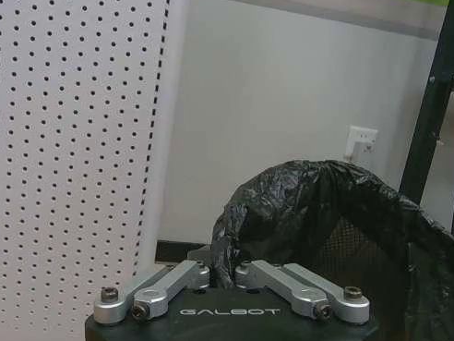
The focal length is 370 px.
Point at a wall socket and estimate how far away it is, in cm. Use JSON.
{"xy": [363, 136], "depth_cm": 98.2}
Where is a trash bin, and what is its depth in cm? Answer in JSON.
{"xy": [326, 216], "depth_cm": 29.2}
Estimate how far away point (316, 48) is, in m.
0.921
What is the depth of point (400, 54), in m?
0.954
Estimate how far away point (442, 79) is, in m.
0.845
